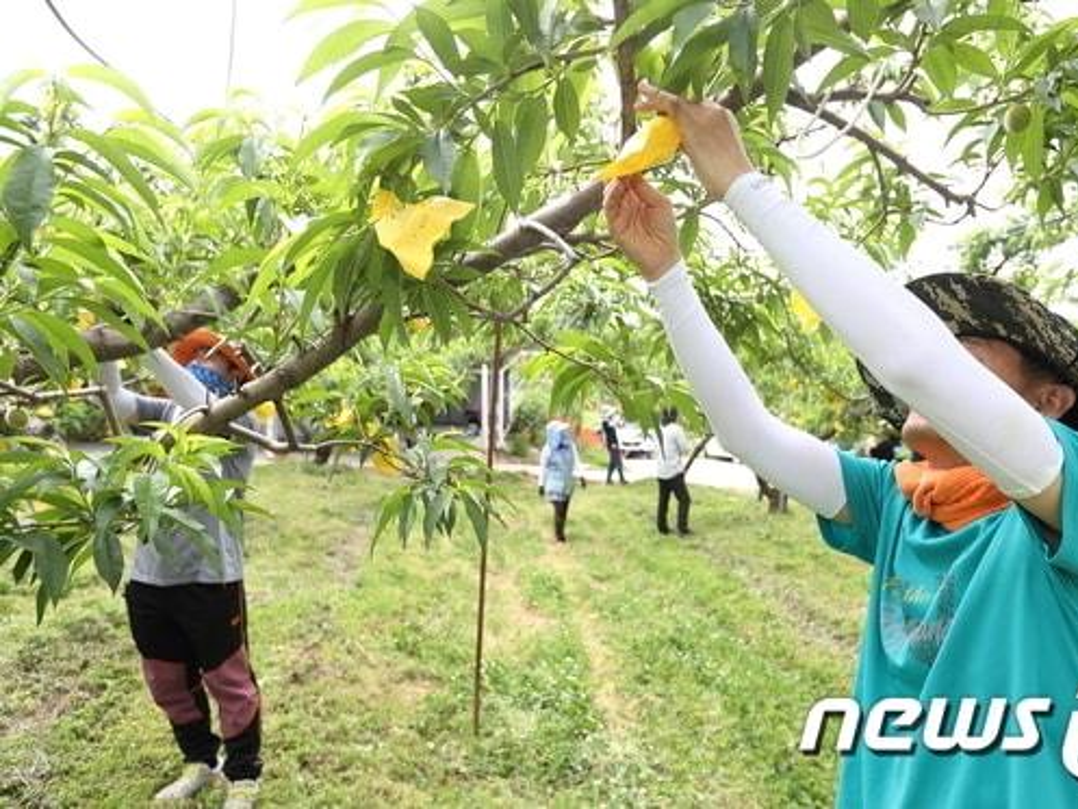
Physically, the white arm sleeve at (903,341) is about 0.45 meters in length.
